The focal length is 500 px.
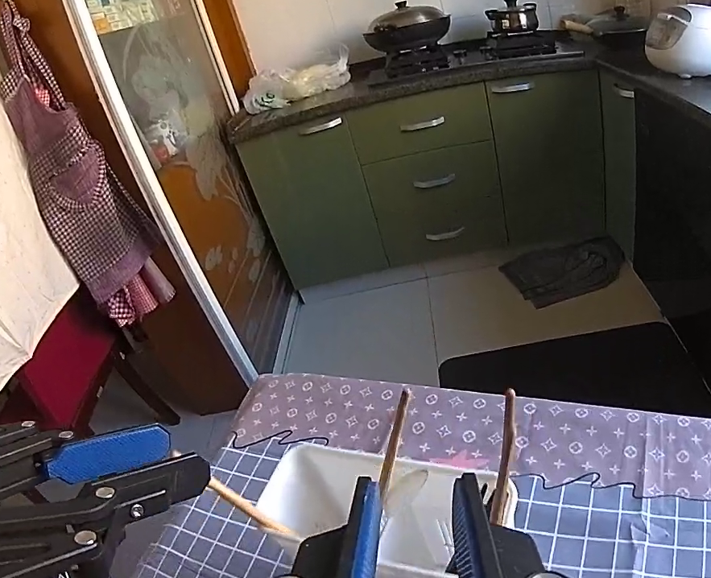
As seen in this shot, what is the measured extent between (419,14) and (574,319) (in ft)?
3.92

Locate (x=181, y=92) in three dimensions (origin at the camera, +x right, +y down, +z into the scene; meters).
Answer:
(-0.553, -0.636, 1.420)

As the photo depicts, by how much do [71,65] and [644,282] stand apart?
1.83m

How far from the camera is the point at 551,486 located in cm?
37.5

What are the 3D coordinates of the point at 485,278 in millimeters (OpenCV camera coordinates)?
(501, -49, 1878)

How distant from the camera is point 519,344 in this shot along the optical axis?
1.53 m

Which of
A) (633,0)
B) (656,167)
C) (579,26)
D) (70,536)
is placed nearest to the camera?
(70,536)

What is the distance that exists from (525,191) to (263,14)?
1.31m

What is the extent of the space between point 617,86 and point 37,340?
1.74 metres

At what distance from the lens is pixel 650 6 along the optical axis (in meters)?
1.50

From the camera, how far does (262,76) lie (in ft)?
5.83

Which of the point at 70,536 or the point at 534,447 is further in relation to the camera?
the point at 534,447

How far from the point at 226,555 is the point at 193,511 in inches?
3.03

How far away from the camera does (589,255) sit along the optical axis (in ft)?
5.83

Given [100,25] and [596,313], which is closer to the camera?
[100,25]

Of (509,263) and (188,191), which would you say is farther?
(509,263)

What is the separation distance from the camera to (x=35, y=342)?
1007 mm

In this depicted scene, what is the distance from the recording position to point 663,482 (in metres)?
0.34

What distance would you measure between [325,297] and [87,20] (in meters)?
1.45

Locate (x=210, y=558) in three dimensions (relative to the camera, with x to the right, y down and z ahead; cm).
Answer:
(-14.9, 25.4, 41.7)

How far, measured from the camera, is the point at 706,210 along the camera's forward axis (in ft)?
3.12

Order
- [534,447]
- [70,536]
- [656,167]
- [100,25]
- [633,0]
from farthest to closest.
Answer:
[633,0] → [656,167] → [100,25] → [534,447] → [70,536]

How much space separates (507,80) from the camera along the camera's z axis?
58.77 inches
